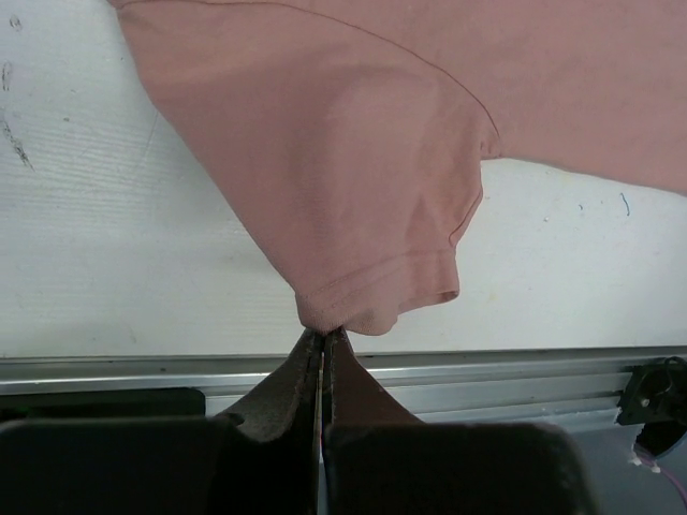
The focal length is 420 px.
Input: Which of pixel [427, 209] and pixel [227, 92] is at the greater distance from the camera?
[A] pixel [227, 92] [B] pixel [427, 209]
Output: [B] pixel [427, 209]
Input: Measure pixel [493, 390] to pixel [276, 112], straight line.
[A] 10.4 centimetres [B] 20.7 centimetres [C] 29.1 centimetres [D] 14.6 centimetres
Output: [C] 29.1 centimetres
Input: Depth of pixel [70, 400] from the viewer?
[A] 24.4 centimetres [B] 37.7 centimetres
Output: [A] 24.4 centimetres
